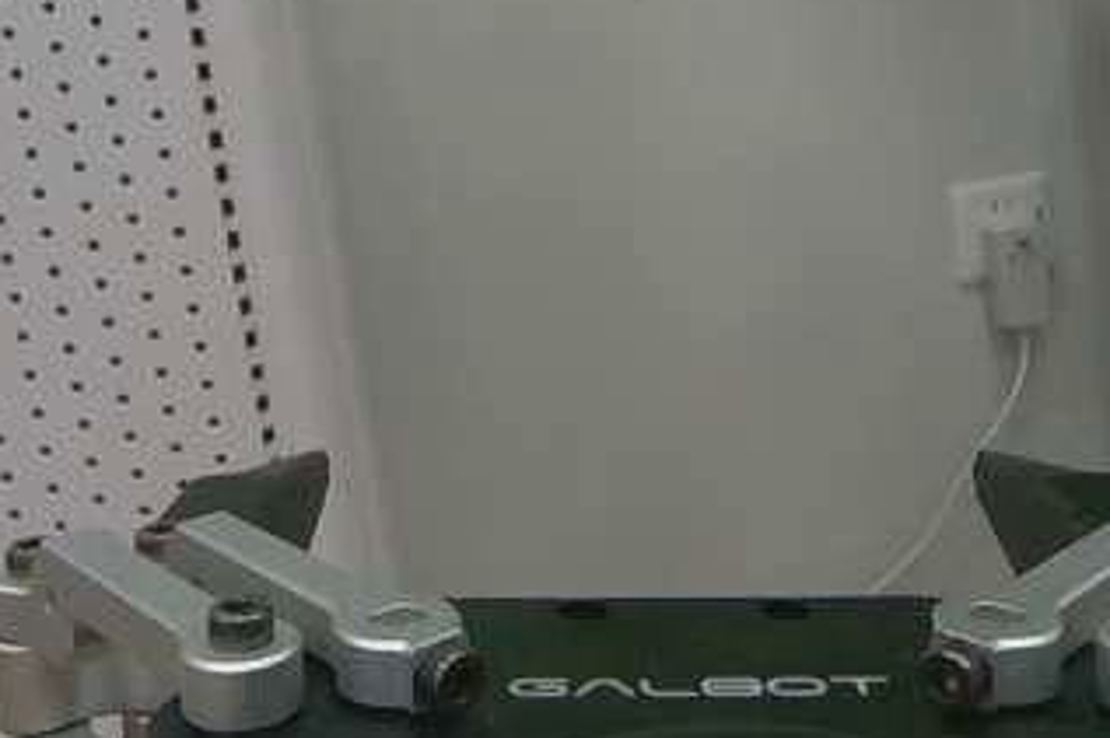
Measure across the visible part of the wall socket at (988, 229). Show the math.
Real span ~ 7.9 cm
Edge pixels: (955, 232), (1050, 225)
Apparent span = sqrt((1050 - 955)**2 + (232 - 225)**2) = 95 px
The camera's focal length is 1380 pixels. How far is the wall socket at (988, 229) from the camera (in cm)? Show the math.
Distance = focal length * real span / apparent span = 1380 * 7.9 / 95 = 114.8 cm
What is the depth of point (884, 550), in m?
1.174
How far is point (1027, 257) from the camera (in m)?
1.122
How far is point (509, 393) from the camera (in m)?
1.123
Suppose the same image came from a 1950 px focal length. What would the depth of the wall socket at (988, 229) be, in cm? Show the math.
Distance = focal length * real span / apparent span = 1950 * 7.9 / 95 = 162.2 cm
